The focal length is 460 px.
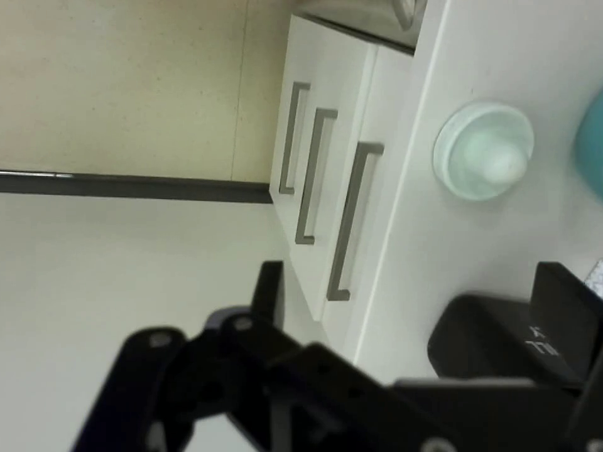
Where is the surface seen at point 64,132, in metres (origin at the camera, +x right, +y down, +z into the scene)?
(-0.631, -0.250, 1.257)

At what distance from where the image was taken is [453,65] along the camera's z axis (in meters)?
0.423

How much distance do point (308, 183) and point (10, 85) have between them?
88.0cm

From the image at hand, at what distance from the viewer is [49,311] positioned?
846 mm

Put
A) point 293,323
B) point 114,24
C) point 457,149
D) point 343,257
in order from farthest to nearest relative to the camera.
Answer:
point 114,24 → point 293,323 → point 343,257 → point 457,149

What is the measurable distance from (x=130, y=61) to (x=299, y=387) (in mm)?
1285

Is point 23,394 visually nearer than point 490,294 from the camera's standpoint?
No

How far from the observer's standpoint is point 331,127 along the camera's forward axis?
707mm

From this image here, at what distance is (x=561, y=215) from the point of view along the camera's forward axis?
543 millimetres

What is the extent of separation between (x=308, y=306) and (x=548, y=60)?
583 mm

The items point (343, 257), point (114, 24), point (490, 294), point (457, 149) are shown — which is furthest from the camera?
point (114, 24)

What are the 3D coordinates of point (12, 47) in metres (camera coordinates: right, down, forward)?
(-0.693, -0.429, 1.138)

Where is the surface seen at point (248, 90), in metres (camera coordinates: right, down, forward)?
(-0.148, -0.381, 1.300)

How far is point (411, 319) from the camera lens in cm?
56.4

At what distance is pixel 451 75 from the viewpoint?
0.428 metres

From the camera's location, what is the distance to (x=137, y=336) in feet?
0.359

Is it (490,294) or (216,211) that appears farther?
(216,211)

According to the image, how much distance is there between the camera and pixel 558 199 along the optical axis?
53.1 cm

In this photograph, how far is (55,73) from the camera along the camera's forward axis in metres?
1.184

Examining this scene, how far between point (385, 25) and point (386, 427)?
23.51 inches

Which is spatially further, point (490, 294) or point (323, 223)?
point (323, 223)

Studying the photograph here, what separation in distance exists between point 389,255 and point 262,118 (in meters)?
0.927

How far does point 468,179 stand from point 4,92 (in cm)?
119.9
